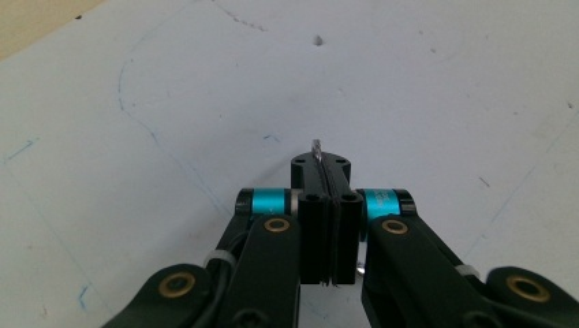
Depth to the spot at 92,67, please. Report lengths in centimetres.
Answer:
14 cm or so.
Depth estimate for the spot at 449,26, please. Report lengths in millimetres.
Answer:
It's 158 mm away.
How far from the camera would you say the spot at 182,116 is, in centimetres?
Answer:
Estimated at 14 cm.
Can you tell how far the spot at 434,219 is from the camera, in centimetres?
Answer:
13 cm, roughly.
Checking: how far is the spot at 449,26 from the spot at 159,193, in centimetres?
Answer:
~17 cm
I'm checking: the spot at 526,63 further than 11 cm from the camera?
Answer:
Yes
